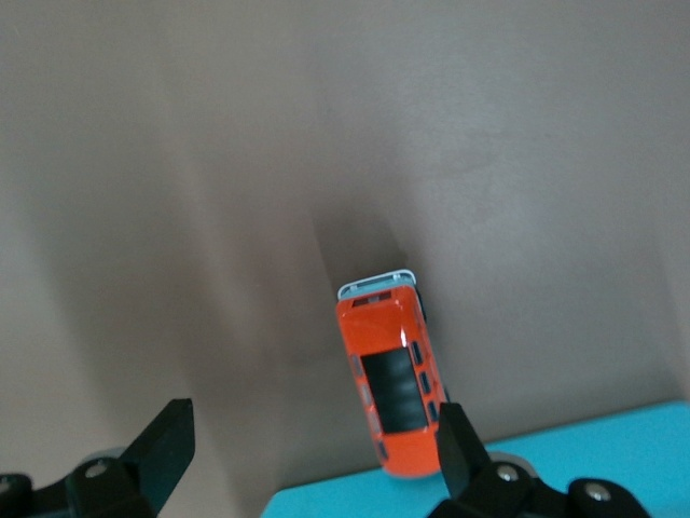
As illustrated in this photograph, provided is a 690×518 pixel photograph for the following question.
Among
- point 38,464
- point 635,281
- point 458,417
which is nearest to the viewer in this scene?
point 458,417

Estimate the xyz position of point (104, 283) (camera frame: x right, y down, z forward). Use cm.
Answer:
(-17.6, 1.6, 30.0)

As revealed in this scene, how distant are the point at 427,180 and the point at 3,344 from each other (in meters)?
0.342

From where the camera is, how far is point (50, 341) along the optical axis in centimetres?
31.5

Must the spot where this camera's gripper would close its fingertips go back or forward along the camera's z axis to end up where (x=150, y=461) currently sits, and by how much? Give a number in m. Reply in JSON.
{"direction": "back", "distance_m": 0.047}

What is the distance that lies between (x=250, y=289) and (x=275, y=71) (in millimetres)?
142

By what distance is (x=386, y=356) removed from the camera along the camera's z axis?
229mm

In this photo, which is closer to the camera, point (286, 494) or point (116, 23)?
point (116, 23)

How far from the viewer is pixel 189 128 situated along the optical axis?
27.2cm

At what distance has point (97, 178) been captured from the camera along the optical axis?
28.6 cm

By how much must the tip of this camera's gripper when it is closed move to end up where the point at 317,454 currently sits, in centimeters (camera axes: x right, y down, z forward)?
(-1.1, 8.2, 13.9)

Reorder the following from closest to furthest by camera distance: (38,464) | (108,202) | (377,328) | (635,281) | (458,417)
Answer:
(458,417)
(377,328)
(635,281)
(108,202)
(38,464)

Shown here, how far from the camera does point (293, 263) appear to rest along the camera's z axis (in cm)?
28.0

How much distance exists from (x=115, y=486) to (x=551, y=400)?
261 mm

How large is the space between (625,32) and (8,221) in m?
0.421

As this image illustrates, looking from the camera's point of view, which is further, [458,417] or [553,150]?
[553,150]

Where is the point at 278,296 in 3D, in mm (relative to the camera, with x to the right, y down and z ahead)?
(-47, 24, 285)

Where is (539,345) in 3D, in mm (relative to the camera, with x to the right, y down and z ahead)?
(124, 55, 269)

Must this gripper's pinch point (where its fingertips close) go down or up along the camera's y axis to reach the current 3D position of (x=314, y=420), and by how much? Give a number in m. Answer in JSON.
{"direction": "down", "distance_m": 0.055}

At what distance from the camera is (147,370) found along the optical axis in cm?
30.8

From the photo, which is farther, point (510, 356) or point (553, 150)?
point (510, 356)

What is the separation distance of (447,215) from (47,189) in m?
0.278

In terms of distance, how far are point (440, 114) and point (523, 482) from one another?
20.8 centimetres

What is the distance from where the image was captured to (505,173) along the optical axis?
25.3cm

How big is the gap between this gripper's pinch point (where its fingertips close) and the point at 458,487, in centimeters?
6.2

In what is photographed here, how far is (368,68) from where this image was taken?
9.91 inches

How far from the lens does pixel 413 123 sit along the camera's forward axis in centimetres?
25.4
